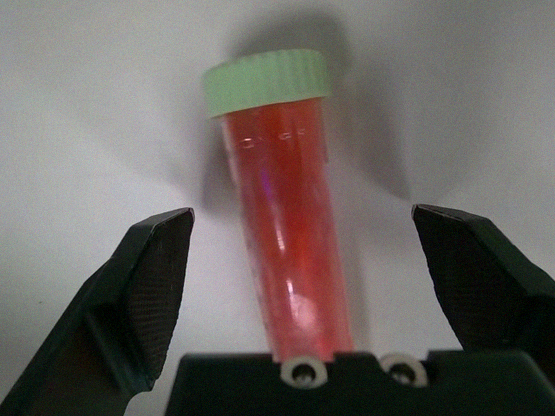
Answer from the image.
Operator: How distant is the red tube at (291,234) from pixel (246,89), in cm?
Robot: 3.8
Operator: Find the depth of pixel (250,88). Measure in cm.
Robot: 8.1
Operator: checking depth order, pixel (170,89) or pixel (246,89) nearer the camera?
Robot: pixel (246,89)
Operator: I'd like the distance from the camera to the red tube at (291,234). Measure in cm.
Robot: 9.2
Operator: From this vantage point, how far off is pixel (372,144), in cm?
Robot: 10.4
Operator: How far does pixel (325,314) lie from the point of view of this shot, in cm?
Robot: 9.6
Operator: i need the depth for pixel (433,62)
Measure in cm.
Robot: 9.8
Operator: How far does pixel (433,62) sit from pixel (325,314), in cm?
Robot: 7.8
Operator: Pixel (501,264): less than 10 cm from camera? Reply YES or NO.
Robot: YES
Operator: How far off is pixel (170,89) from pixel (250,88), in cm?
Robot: 3.5
